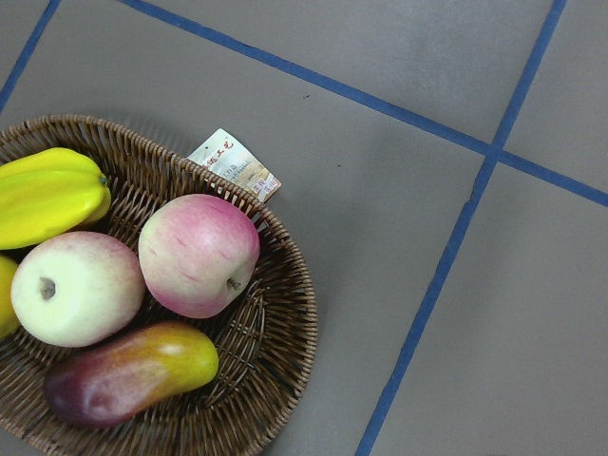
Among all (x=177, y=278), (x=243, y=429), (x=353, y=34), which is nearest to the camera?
(x=177, y=278)

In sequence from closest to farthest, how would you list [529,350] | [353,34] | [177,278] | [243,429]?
[177,278]
[243,429]
[529,350]
[353,34]

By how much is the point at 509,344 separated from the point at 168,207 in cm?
27.4

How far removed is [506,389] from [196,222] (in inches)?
10.39

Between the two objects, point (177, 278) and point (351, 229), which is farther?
point (351, 229)

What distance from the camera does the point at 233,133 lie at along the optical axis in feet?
1.21

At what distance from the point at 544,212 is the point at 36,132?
39.8cm

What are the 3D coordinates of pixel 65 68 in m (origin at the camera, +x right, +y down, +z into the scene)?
(-0.209, -0.137, 0.381)

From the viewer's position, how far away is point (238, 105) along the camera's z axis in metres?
0.37

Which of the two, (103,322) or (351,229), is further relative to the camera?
(351,229)

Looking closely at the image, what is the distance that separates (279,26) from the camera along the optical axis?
14.73 inches

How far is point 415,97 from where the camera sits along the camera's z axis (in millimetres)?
362

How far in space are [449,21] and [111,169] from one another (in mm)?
303

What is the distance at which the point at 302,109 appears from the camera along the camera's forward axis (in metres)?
0.37

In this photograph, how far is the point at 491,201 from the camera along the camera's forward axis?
0.35 metres

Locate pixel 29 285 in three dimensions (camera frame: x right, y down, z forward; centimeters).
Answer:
(-17.8, 3.8, 28.3)

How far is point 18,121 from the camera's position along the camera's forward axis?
1.242 feet

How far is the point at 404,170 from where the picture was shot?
357 millimetres

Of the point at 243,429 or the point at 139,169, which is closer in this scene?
the point at 243,429

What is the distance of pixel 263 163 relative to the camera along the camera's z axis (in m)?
0.36

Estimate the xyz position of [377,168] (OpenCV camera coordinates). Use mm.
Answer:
(59, -47, 358)

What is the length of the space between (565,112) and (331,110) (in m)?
0.19

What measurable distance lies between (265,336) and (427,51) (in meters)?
0.27
